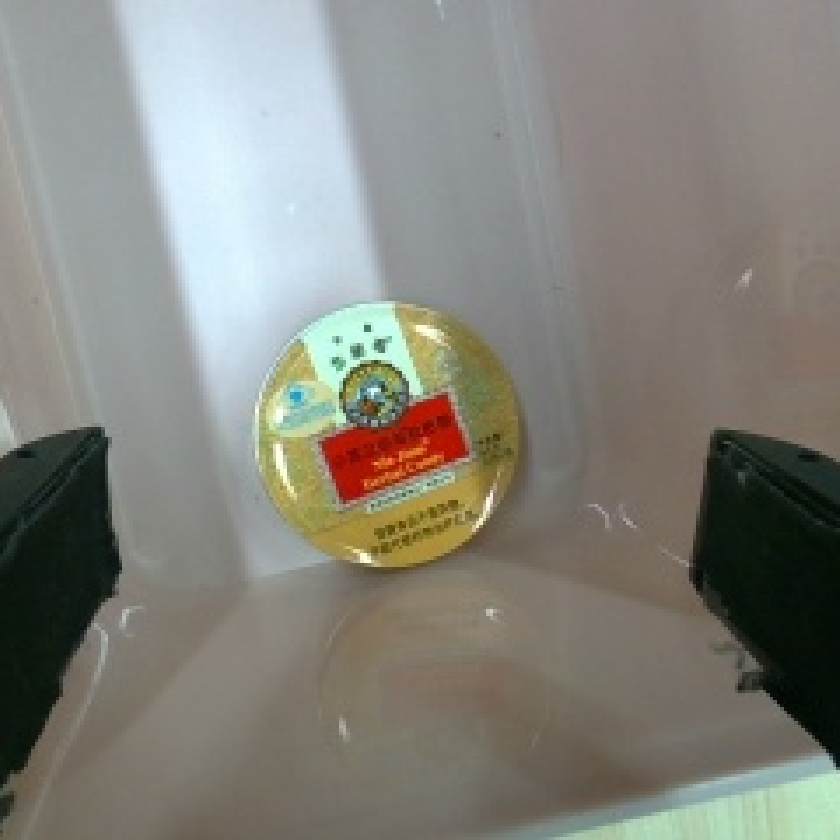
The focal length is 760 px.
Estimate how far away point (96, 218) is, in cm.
21.1
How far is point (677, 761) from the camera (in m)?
0.108
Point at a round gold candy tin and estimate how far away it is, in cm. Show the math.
Position in the image: (390, 425)
Edges: (388, 302), (388, 565)
Size in pixels = 565 - 302 = 263 px
Physical size: about 6.8 cm
Distance = focal length * physical size / size in pixels = 760 * 6.8 / 263 = 19.7 cm
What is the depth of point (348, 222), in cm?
21.7
